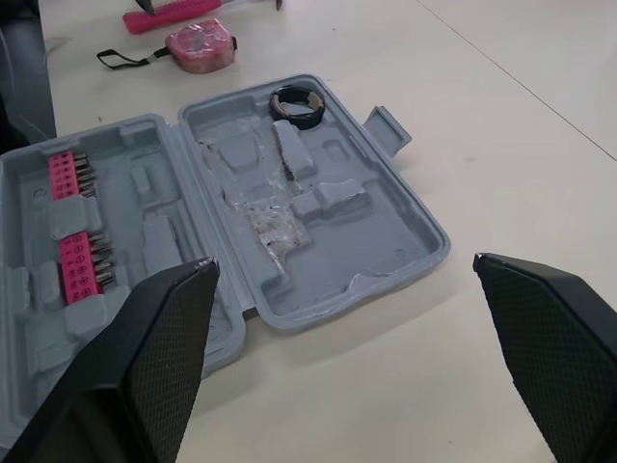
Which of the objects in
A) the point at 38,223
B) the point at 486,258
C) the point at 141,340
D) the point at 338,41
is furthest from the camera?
the point at 338,41

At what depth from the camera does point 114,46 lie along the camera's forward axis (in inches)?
14.83

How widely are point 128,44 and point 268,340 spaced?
34.3 cm

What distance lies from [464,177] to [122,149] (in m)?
0.256

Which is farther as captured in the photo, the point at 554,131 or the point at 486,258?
the point at 554,131

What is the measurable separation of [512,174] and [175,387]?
0.289 metres

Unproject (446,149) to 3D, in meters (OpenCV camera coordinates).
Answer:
(0.108, -0.066, 0.299)

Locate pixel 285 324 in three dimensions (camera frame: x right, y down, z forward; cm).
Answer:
(-1.3, 4.6, 19.4)

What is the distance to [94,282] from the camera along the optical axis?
0.690ft

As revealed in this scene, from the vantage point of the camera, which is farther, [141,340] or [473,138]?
[473,138]

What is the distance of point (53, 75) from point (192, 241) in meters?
0.256

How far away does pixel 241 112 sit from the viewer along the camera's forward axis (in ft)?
1.015

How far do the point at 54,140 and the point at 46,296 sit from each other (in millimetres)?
125

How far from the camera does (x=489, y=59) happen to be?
37.9 cm

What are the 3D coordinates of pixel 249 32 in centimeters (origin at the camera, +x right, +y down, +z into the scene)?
(-6.4, -21.1, 39.5)

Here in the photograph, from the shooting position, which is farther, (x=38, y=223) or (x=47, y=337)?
(x=38, y=223)

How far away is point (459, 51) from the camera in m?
0.383

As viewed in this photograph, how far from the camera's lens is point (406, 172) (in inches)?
11.20

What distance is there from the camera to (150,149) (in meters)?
0.281

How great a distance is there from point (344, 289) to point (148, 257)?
114mm

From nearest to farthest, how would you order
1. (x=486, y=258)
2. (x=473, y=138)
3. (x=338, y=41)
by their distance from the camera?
1. (x=486, y=258)
2. (x=473, y=138)
3. (x=338, y=41)

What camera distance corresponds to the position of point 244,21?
407mm

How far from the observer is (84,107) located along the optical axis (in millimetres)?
323
